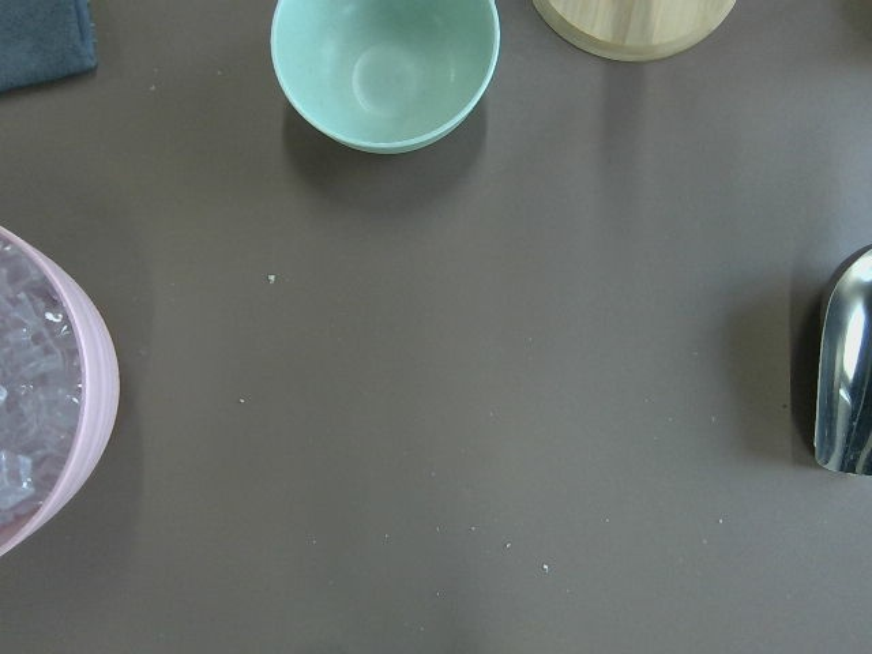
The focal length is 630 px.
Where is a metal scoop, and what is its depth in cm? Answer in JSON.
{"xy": [842, 423], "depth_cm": 38.3}
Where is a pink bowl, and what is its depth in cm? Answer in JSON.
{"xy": [98, 402], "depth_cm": 33.2}
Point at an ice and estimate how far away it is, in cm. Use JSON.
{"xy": [41, 368], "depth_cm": 35.7}
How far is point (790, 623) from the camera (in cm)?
38.9
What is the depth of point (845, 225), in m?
0.406
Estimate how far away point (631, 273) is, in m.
0.409
